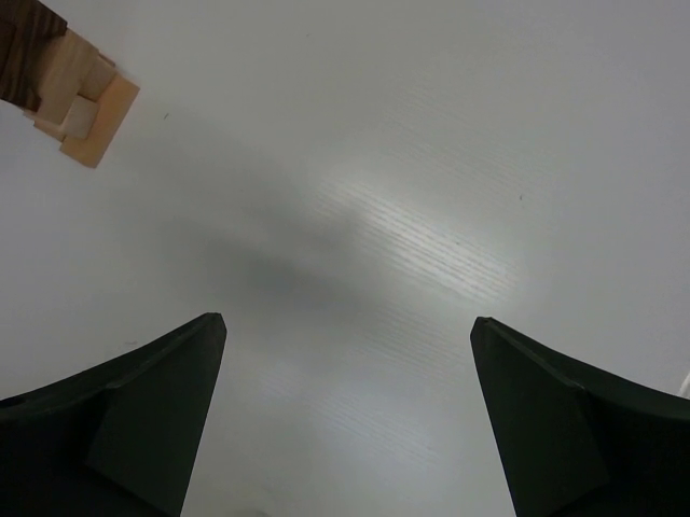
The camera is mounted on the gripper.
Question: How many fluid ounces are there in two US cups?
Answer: 16 US fluid ounces

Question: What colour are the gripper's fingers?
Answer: Black

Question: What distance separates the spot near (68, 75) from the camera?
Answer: 27.4 cm.

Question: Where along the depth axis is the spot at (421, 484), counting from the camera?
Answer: 36.6 cm.

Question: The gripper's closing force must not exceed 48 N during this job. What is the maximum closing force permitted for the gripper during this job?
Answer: The maximum permitted closing force is 48 N.

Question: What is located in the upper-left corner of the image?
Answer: A stack of wooden blocks

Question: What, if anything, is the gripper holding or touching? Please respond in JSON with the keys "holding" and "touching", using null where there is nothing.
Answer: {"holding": null, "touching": null}

